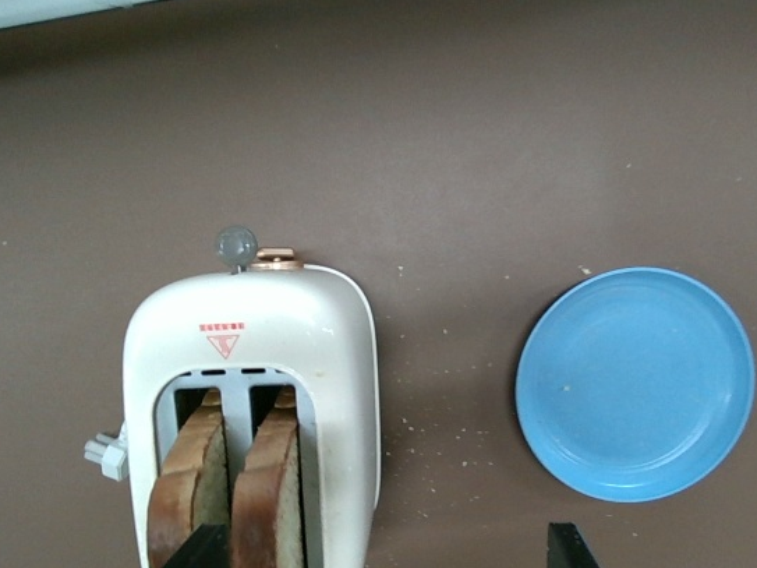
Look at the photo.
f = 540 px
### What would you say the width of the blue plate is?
19.9 cm

